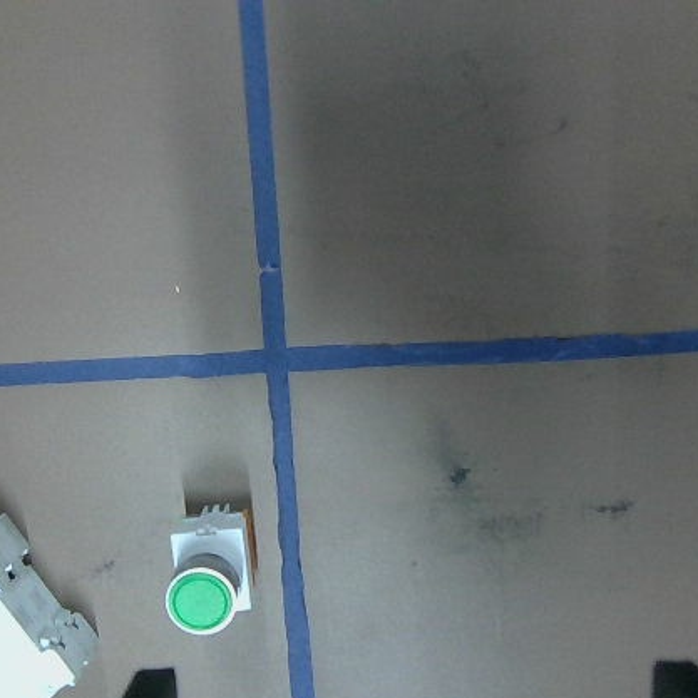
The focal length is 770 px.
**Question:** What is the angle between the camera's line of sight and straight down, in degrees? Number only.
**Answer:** 6

